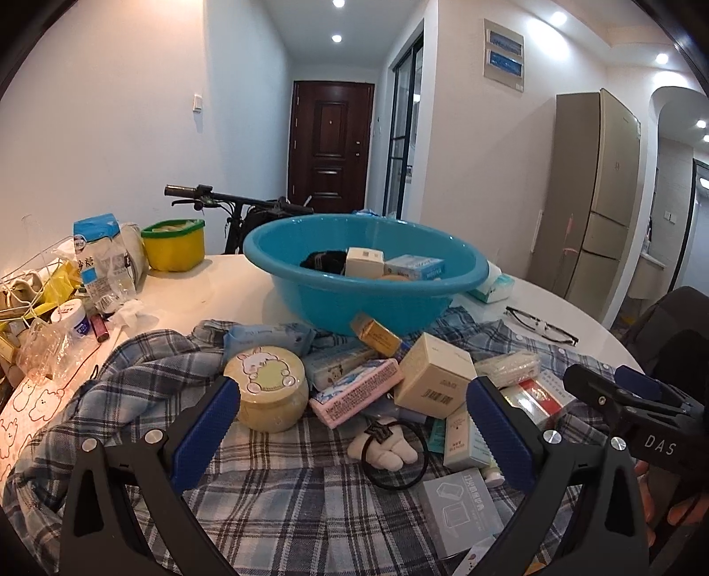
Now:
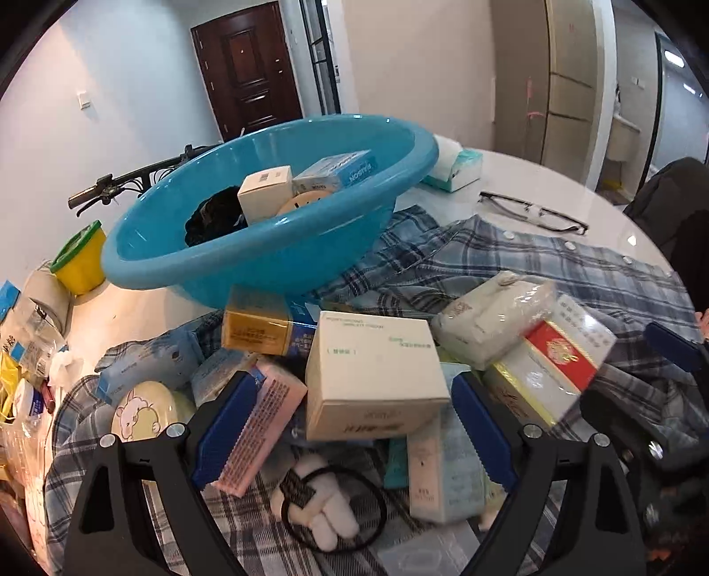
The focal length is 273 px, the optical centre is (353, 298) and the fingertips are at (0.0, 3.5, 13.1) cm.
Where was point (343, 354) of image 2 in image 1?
[436, 351]
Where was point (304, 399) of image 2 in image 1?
[402, 379]
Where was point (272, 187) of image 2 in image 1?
[371, 262]
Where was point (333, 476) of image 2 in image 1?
[402, 429]
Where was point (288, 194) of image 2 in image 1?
[381, 272]
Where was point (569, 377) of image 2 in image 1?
[543, 407]
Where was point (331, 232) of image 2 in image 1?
[411, 302]
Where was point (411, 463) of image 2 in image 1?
[448, 431]
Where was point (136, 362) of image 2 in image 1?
[272, 330]
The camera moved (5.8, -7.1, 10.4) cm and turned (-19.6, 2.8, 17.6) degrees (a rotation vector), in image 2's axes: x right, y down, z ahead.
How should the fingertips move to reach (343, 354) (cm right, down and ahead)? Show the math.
Match in image 1: (436, 351)
Lens distortion: small
Without the rotation = (436, 351) rotated by (19.6, -2.8, -17.6) degrees = (420, 232)
Shift in y = 232 - 354 = -122 px
Pixels from centre = 232 - 298 = -66 px
Depth = (focal length * move down - pixels from centre * move ahead) / shift = (273 * (-7.1) - (-66) * 10.4) / (-122) = (-1938.3 - (-686.4)) / (-122) = -1251.9 / (-122) = 10.3 cm
Right of the camera = (x - centre x) * depth / focal length = (343 - 353) * 10.3 / 273 = -0.4 cm
Down from the camera = (y - centre y) * depth / focal length = (354 - 298) * 10.3 / 273 = 2.1 cm
Offset = (right, down, depth) - fingertips = (-0.4, 2.1, 10.3) - (0.0, 3.5, 13.1) = (-0.4, -1.4, -2.8) cm
Between the fingers? no
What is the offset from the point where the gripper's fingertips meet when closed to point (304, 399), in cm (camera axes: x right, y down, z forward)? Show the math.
Match in image 1: (402, 379)
Lens distortion: small
Without the rotation = (402, 379) rotated by (19.6, -2.8, -17.6) degrees = (394, 269)
Shift in y = 269 - 399 = -130 px
Pixels from centre = 269 - 298 = -29 px
Depth = (focal length * move down - pixels from centre * move ahead) / shift = (273 * (-7.1) - (-29) * 10.4) / (-130) = (-1938.3 - (-301.6)) / (-130) = -1636.7 / (-130) = 12.6 cm
Right of the camera ≈ -2.4 cm
Down from the camera ≈ 4.9 cm
Offset = (right, down, depth) - fingertips = (-2.4, 4.9, 12.6) - (0.0, 3.5, 13.1) = (-2.4, 1.4, -0.5) cm
Between the fingers? maybe
